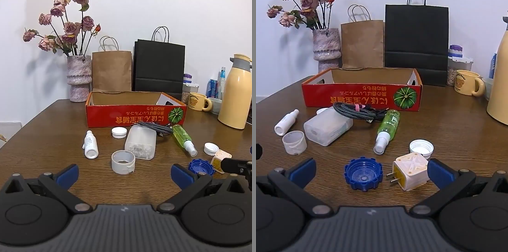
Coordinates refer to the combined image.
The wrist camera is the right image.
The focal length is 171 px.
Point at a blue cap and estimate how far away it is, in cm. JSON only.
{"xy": [364, 173], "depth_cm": 23.6}
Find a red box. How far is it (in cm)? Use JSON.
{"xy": [362, 95], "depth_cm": 43.5}
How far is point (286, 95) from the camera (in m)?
0.586
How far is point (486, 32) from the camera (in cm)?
57.7
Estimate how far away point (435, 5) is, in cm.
59.3
